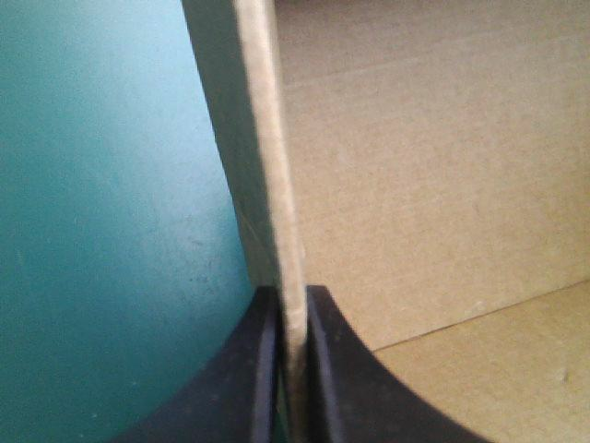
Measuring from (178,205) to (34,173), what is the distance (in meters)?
0.10

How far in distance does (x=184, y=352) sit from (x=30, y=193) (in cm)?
15.4

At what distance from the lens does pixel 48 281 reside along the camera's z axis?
0.31 m

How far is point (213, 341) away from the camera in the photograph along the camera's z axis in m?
0.32

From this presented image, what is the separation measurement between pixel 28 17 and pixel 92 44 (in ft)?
0.18

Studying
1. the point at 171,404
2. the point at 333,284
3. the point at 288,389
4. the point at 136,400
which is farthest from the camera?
the point at 136,400

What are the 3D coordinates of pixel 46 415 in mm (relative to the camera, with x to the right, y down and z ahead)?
(-155, 137, 291)

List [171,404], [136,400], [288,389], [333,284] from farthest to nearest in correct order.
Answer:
[136,400]
[333,284]
[288,389]
[171,404]

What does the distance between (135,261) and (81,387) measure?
0.09m

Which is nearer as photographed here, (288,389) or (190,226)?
(288,389)

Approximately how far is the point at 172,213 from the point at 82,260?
0.221 ft

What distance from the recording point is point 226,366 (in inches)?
3.11

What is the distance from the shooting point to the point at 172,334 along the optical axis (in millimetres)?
313

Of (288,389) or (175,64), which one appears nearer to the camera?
(288,389)

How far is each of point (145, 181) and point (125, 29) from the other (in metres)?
0.13

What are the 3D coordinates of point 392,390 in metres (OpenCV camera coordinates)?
(0.016, 0.030, 0.072)

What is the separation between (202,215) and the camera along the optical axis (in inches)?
13.14

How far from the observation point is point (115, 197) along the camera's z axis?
32.8 centimetres

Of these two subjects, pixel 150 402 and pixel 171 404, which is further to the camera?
pixel 150 402

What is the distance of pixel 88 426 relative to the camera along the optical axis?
11.55 inches

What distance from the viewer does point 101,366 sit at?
30.2 centimetres

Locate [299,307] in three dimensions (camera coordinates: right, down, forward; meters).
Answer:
(0.002, 0.023, 0.096)

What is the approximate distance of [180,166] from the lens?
0.34m
